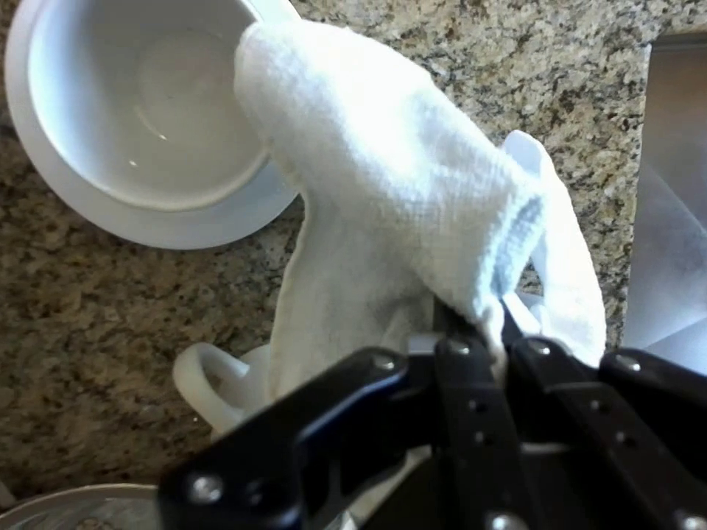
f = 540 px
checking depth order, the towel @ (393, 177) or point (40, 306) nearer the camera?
The towel @ (393, 177)
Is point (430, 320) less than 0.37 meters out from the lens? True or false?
True
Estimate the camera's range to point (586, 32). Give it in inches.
14.1 inches
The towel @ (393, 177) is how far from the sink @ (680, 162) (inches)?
21.8 inches
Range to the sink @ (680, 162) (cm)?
57.2 centimeters
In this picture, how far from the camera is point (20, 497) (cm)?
43.0 centimeters
